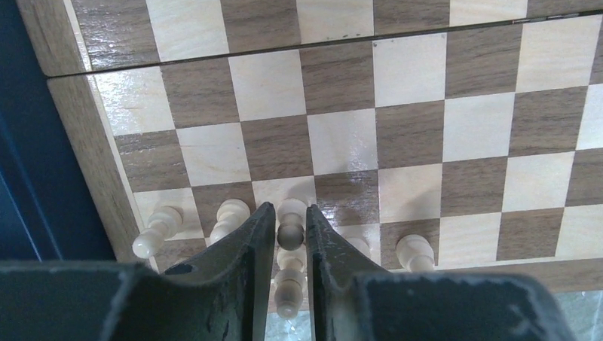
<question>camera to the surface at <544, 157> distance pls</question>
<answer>15.1 cm</answer>
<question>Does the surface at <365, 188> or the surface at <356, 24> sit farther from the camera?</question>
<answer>the surface at <365, 188></answer>
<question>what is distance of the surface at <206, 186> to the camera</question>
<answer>16.2 cm</answer>
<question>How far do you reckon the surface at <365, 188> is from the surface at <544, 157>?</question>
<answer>8.5 cm</answer>
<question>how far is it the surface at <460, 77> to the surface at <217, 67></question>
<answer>10.5 cm</answer>
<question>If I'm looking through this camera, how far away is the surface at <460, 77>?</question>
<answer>13.9 cm</answer>
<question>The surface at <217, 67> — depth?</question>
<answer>14.1 cm</answer>
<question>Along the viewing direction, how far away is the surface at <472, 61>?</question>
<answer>13.7 cm</answer>
